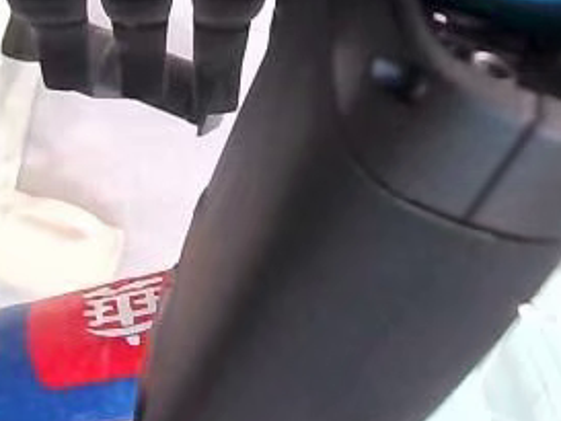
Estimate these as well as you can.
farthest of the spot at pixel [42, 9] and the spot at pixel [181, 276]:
the spot at pixel [42, 9]
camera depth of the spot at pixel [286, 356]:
3in
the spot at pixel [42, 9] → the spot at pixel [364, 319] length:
4in
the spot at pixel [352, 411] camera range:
3in
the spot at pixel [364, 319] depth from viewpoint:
3in
